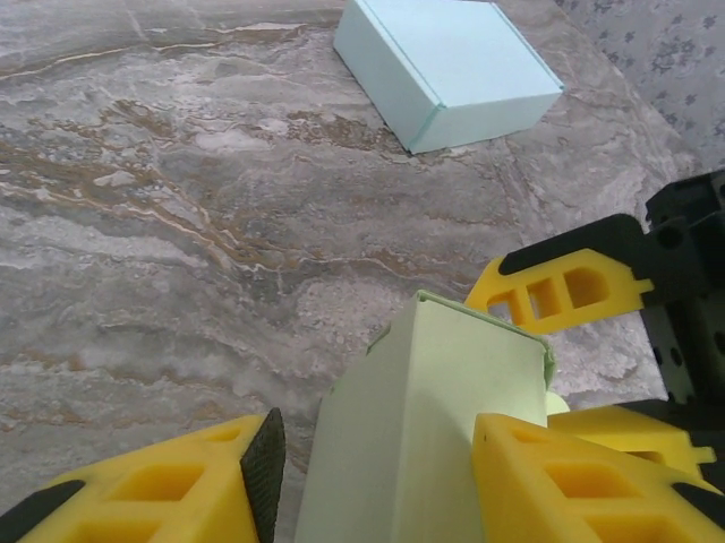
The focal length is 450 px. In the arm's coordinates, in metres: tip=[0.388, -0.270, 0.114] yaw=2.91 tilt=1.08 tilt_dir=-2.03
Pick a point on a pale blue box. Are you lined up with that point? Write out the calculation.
Pale blue box: at (449, 72)
Where the gripper would land, going straight down: (374, 439)
Offset right in the picture ≈ 0.073 m
Offset up in the picture ≈ 0.245 m
Picture right, in the arm's axes = (cos(yaw), sin(yaw)) = (cos(2.91), sin(2.91)) = (-0.973, 0.230)
Picture up, in the arm's axes = (-sin(yaw), cos(yaw)) = (-0.230, -0.973)
Move = offset right * picture right + offset up * picture up = 0.073 * (-0.973, 0.230) + 0.245 * (-0.230, -0.973) = (-0.127, -0.222) m
Target = tip + move = (0.388, -0.270) + (-0.127, -0.222) = (0.261, -0.492) m
Length of the move = sqrt((-0.127)^2 + (-0.222)^2) = 0.256 m
Lined up (within 0.02 m)? 0.256 >= 0.02, so no
